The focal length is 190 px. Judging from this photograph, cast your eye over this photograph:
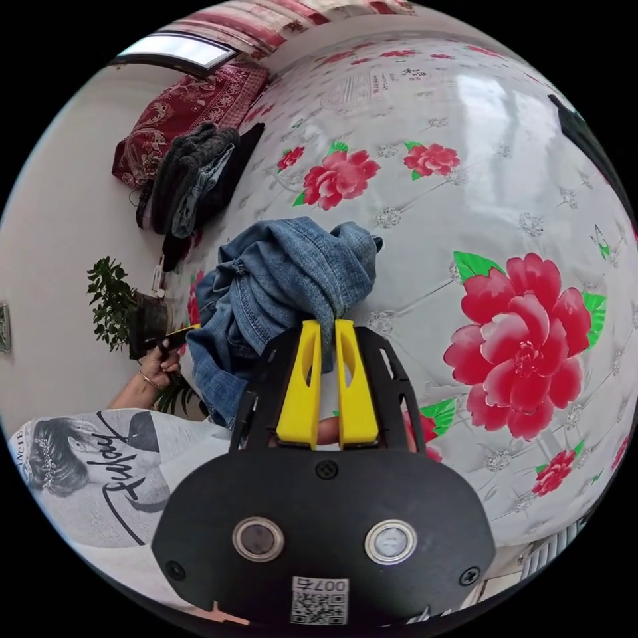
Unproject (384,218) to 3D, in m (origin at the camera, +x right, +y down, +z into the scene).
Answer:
(0.088, -0.150, 0.225)

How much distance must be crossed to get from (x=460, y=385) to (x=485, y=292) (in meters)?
0.11

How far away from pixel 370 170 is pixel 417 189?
0.09 m

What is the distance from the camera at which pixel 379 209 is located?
0.23 metres

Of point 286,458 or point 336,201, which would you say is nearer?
point 286,458

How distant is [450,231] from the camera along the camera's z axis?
17.7 cm

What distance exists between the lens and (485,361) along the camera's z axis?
0.504 feet

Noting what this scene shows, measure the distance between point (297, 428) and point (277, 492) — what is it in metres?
0.03

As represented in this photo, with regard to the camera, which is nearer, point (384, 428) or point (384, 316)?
point (384, 428)

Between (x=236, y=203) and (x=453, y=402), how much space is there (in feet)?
2.22

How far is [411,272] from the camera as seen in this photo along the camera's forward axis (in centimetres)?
20.6

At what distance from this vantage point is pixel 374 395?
0.07 m

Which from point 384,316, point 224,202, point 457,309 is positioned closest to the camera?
point 457,309

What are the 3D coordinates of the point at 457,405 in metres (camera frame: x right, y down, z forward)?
(0.155, 0.089, 0.167)

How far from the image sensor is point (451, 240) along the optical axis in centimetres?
17.7

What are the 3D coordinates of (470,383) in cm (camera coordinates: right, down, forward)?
(16.5, 6.2, 16.2)

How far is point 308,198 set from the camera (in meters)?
0.30

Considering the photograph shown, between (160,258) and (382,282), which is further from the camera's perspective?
(160,258)

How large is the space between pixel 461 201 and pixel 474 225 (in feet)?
0.13

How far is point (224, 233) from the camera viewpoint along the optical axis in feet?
1.59

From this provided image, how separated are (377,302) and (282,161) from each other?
449mm

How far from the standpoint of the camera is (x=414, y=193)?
0.656 ft

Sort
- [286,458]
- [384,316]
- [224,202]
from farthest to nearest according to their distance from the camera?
[224,202] > [384,316] > [286,458]
